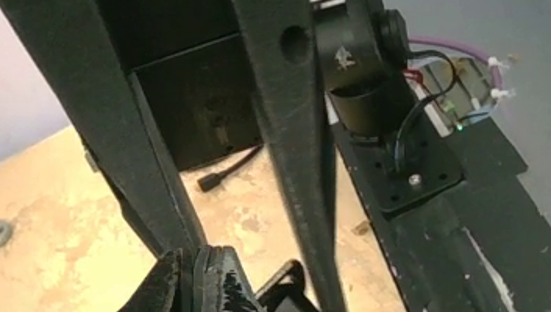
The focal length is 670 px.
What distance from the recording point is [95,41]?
0.155m

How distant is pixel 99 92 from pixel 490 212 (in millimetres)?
393

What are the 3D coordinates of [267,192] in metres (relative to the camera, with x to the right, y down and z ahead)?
(-0.008, 0.033, 0.604)

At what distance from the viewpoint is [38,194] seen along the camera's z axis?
747mm

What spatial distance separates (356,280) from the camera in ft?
1.675

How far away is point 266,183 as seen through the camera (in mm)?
612

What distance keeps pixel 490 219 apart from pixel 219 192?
249 millimetres

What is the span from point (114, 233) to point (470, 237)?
34.0 centimetres

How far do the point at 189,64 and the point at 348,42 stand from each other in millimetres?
317

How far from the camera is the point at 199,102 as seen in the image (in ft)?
0.623

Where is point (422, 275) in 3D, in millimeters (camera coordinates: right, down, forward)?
(104, 85, 487)

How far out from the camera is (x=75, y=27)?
0.152 metres

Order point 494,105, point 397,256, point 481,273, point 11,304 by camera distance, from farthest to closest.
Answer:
point 11,304 → point 494,105 → point 397,256 → point 481,273

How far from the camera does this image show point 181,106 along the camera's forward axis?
0.618ft

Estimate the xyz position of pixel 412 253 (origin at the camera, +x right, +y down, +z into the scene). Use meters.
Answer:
(0.101, 0.072, 0.503)

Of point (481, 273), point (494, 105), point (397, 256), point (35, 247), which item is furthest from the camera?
point (35, 247)

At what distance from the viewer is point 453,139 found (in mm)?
554

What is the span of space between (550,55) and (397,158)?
6.37 inches

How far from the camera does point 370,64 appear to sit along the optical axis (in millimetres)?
486

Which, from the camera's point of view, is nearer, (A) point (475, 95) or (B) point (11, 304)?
(A) point (475, 95)

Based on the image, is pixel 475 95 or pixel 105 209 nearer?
pixel 475 95

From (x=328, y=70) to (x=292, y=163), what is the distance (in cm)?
34.0

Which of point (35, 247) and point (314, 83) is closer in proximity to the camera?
point (314, 83)
